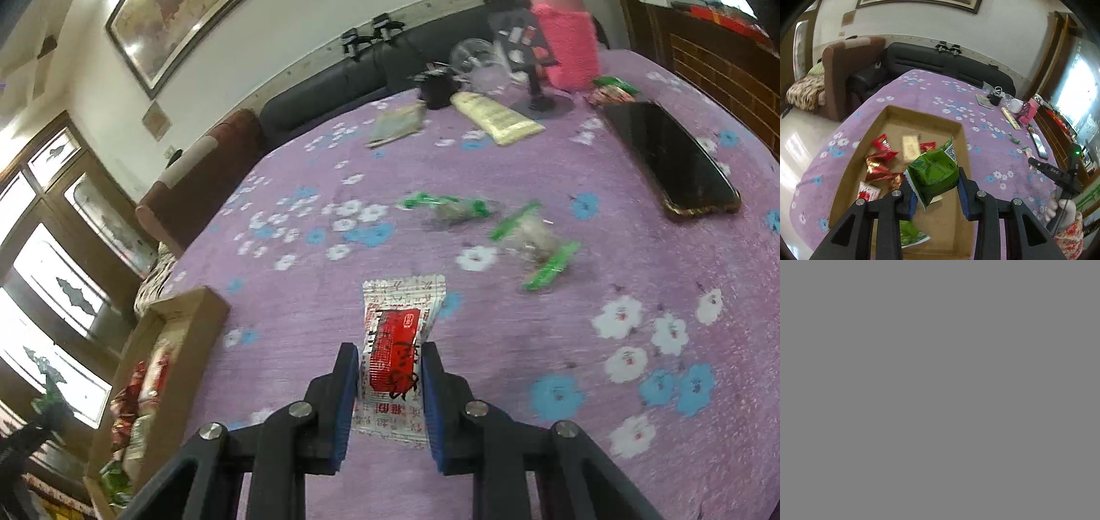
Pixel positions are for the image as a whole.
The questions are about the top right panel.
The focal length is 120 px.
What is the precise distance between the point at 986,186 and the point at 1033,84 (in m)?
1.807

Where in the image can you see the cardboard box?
(920,115)

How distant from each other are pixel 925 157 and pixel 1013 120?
1.829ft

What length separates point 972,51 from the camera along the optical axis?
132.2cm

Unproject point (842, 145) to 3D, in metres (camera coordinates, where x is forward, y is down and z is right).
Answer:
(0.200, 0.017, -0.200)

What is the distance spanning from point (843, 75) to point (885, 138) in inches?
47.43

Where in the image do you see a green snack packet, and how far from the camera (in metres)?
(934, 172), 0.083 metres

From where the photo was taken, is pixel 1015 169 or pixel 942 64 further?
pixel 942 64

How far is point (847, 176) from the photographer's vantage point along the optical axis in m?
0.148

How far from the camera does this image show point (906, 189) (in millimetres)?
82

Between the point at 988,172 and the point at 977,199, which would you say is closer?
the point at 977,199

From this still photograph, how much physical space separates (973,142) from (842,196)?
1.074 feet

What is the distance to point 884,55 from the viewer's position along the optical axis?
122.2 centimetres

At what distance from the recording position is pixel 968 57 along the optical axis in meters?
1.390

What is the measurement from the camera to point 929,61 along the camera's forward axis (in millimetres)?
1269

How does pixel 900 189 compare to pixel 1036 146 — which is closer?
pixel 900 189

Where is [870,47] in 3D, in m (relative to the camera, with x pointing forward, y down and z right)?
(0.999, -1.081, -0.806)

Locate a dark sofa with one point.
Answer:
(940,60)

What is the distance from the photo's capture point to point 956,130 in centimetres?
32.0

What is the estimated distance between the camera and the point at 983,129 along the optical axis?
0.390 m

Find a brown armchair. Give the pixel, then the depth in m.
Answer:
(846, 66), 0.806 m
